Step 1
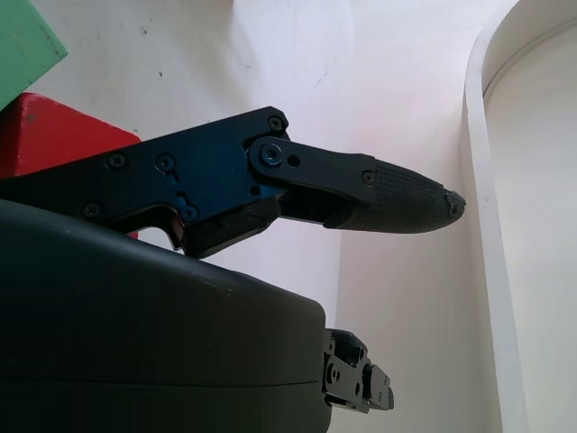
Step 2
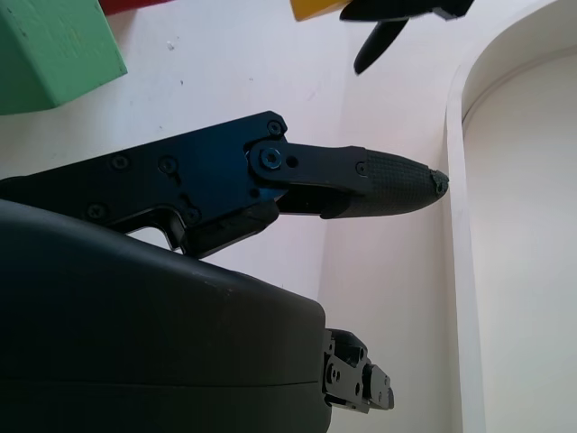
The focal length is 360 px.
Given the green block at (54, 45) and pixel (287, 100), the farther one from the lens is pixel (287, 100).
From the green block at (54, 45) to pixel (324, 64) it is 0.638 meters.
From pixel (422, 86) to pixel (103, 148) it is 1.129 meters.
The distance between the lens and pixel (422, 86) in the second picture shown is 1.132 meters.
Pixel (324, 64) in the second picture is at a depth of 0.701 meters.
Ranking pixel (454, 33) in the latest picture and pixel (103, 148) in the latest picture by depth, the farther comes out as pixel (454, 33) in the latest picture.
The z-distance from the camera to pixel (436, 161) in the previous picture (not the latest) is 0.936 meters.
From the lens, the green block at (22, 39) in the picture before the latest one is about 0.103 meters away.
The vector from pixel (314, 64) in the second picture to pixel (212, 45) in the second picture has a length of 0.361 meters.
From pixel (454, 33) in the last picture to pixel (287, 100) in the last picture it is 0.977 meters.
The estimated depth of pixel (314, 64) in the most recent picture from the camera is 0.636 meters.
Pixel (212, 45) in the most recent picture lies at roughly 0.314 meters from the camera.
